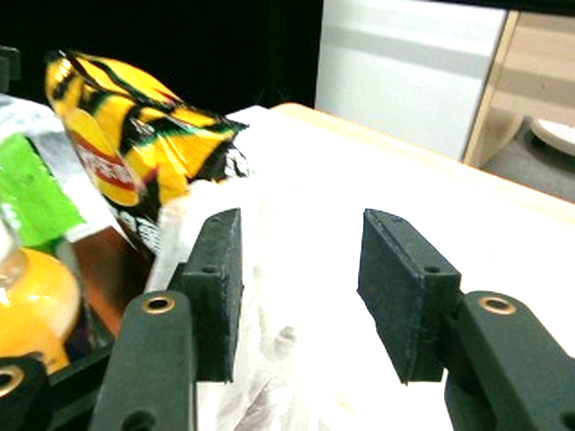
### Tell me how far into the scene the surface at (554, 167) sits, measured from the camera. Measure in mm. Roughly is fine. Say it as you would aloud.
One thousand six hundred eighteen millimetres.

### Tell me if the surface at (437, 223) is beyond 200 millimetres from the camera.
Yep.

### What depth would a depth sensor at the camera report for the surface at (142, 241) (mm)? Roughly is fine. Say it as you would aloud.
Two hundred thirty-one millimetres.

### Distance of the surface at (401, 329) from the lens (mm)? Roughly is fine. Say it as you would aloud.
Eighty-one millimetres.

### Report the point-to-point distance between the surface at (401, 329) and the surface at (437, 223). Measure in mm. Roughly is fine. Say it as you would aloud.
Three hundred thirty-nine millimetres.

